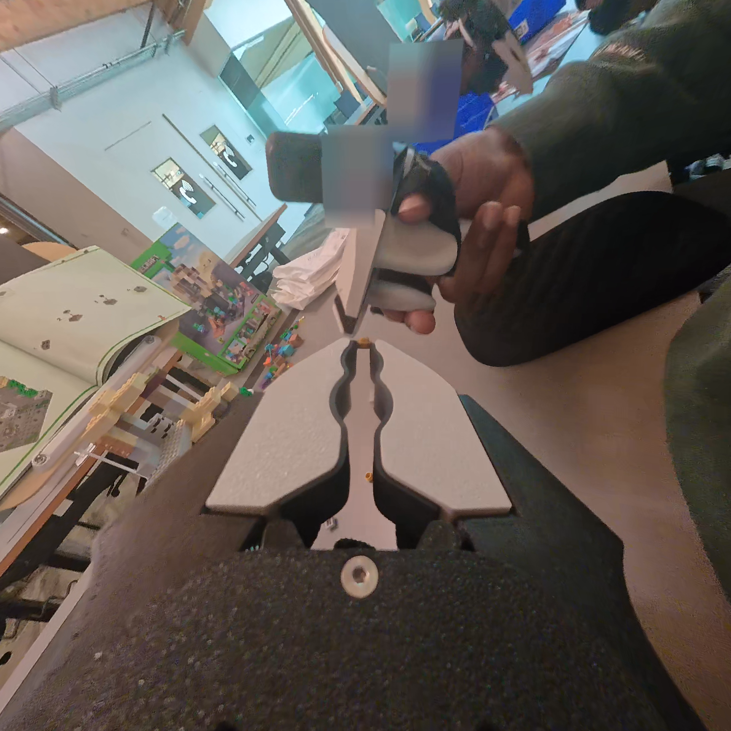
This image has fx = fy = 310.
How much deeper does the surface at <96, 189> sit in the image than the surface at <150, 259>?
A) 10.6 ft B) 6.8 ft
A
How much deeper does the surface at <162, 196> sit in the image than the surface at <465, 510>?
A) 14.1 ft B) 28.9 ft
A
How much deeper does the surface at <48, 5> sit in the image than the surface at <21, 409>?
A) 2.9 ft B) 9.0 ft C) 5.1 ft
B
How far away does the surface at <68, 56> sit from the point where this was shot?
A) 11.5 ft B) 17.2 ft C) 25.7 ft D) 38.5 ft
A
